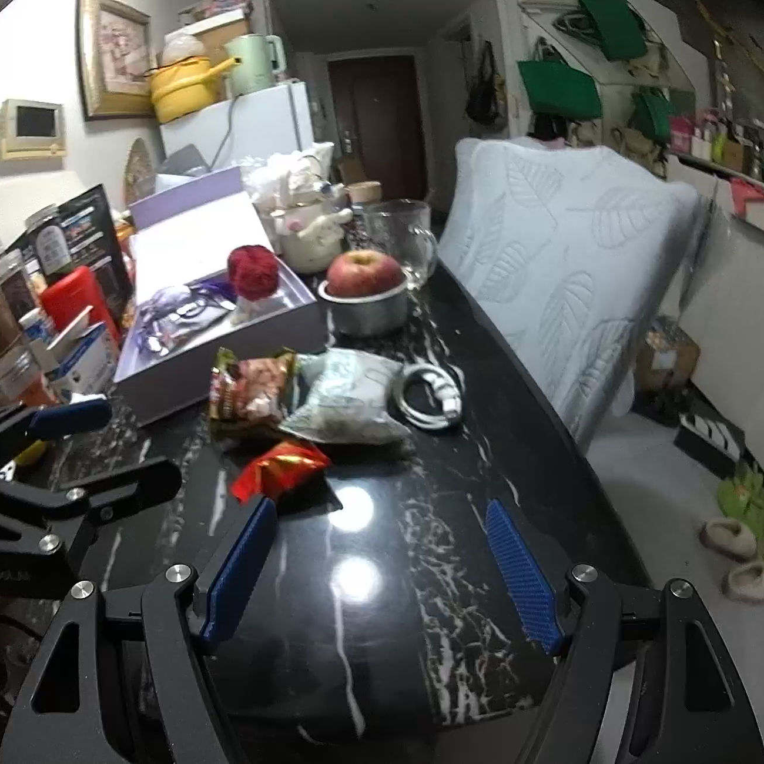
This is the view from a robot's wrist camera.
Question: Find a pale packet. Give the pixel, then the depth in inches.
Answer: [345, 403], 9.3 in

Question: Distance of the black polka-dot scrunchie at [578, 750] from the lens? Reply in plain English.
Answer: This image doesn't seem to have a black polka-dot scrunchie in it.

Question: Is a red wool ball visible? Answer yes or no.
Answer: yes

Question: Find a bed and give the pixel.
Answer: I can't see the bed here.

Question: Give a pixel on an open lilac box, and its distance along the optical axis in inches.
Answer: [183, 374], 12.2 in

